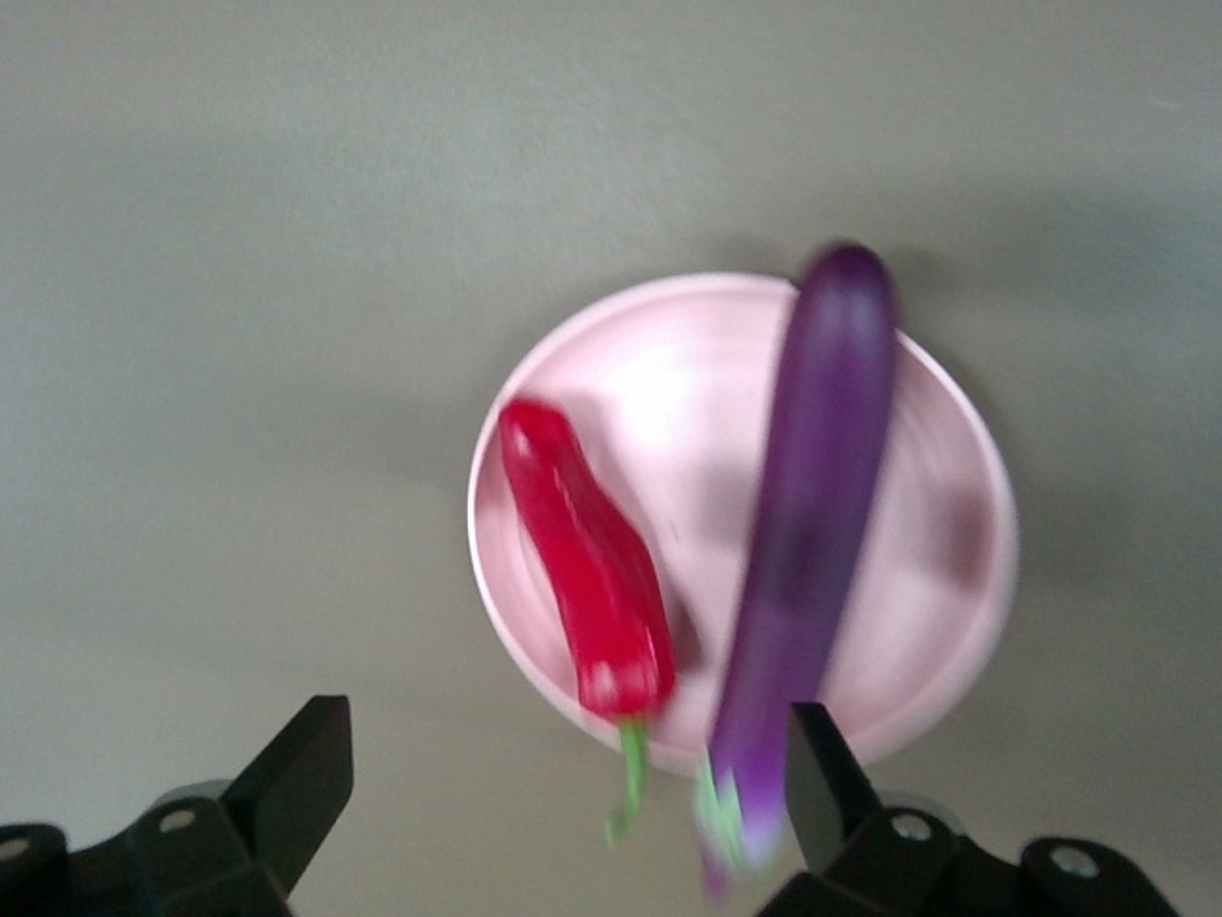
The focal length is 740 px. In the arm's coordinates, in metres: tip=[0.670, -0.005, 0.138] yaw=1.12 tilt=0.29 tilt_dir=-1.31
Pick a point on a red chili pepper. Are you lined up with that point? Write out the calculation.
Red chili pepper: at (592, 553)
Where the gripper would land: (669, 525)
Offset right in the picture ≈ -0.021 m
Offset up in the picture ≈ 0.003 m
Picture right, in the arm's axes = (cos(yaw), sin(yaw)) = (cos(1.12), sin(1.12)) = (0.436, 0.900)
Picture up, in the arm's axes = (-sin(yaw), cos(yaw)) = (-0.900, 0.436)
Move = offset right × picture right + offset up × picture up = -0.021 × (0.436, 0.900) + 0.003 × (-0.900, 0.436) = (-0.012, -0.018) m
Goal = tip + move = (0.670, -0.005) + (-0.012, -0.018) = (0.658, -0.023) m
Distance to move = √((-0.012)² + (-0.018)²) = 0.022 m
Lined up (within 0.02 m)? 0.022 ≥ 0.02, so no
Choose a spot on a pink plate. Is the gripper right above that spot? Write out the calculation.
Pink plate: at (659, 373)
Where the gripper would land: (669, 525)
Offset right in the picture ≈ -0.002 m
Offset up in the picture ≈ 0.062 m
Picture right, in the arm's axes = (cos(yaw), sin(yaw)) = (cos(1.12), sin(1.12)) = (0.436, 0.900)
Picture up, in the arm's axes = (-sin(yaw), cos(yaw)) = (-0.900, 0.436)
Move = offset right × picture right + offset up × picture up = -0.002 × (0.436, 0.900) + 0.062 × (-0.900, 0.436) = (-0.057, 0.025) m
Goal = tip + move = (0.670, -0.005) + (-0.057, 0.025) = (0.613, 0.020) m
Distance to move = √((-0.057)² + 0.025²) = 0.062 m
Lined up (within 0.02 m)? 0.062 ≥ 0.02, so no
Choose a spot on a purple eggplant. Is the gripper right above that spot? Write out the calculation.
Purple eggplant: at (842, 344)
Where the gripper would land: (669, 525)
Offset right in the picture ≈ 0.060 m
Offset up in the picture ≈ 0.079 m
Picture right, in the arm's axes = (cos(yaw), sin(yaw)) = (cos(1.12), sin(1.12)) = (0.436, 0.900)
Picture up, in the arm's axes = (-sin(yaw), cos(yaw)) = (-0.900, 0.436)
Move = offset right × picture right + offset up × picture up = 0.060 × (0.436, 0.900) + 0.079 × (-0.900, 0.436) = (-0.045, 0.088) m
Goal = tip + move = (0.670, -0.005) + (-0.045, 0.088) = (0.625, 0.083) m
Distance to move = √((-0.045)² + 0.088²) = 0.099 m
Lined up (within 0.02 m)? 0.099 ≥ 0.02, so no
